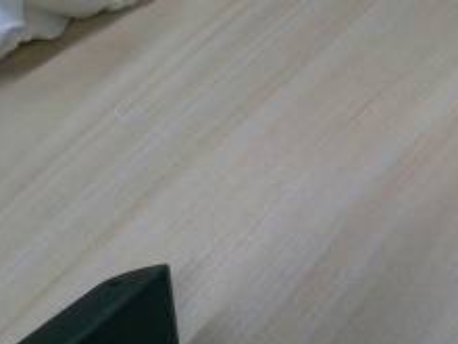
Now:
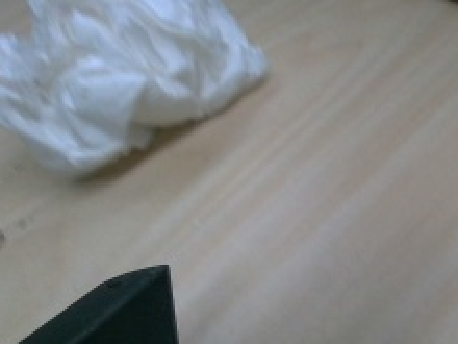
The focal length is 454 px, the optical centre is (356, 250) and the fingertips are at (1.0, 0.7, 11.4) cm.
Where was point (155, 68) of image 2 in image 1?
out of view
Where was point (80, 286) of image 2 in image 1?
out of view
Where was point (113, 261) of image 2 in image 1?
[18, 159]
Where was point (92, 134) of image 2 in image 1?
out of view
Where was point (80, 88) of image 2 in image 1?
out of view
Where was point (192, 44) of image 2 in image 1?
out of view
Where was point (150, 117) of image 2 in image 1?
[56, 3]
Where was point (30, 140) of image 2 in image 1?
out of view
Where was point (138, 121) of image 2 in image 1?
[39, 6]
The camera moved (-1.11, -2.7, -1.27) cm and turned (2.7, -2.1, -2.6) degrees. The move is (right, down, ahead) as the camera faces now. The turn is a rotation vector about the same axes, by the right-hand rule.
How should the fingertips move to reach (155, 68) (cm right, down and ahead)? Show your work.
In image 1: out of view, so can't triangulate
Depth ≈ 13.7 cm
Right of the camera = (x − centre x) × depth ÷ focal length = (155 − 356) × 13.7 ÷ 454 = -6.1 cm
Down from the camera = (y − centre y) × depth ÷ focal length = (68 − 250) × 13.7 ÷ 454 = -5.5 cm
Offset = (right, down, depth) − fingertips = (-6.1, -5.5, 13.7) − (1.0, 0.7, 11.4) = (-7.1, -6.2, 2.3) cm
Between the fingers? no
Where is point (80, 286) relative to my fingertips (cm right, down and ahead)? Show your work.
In image 1: out of view, so can't triangulate
Depth ≈ 13.7 cm
Right of the camera = (x − centre x) × depth ÷ focal length = (80 − 356) × 13.7 ÷ 454 = -8.3 cm
Down from the camera = (y − centre y) × depth ÷ focal length = (286 − 250) × 13.7 ÷ 454 = 1.1 cm
Offset = (right, down, depth) − fingertips = (-8.3, 1.1, 13.7) − (1.0, 0.7, 11.4) = (-9.3, 0.4, 2.3) cm
Between the fingers? no
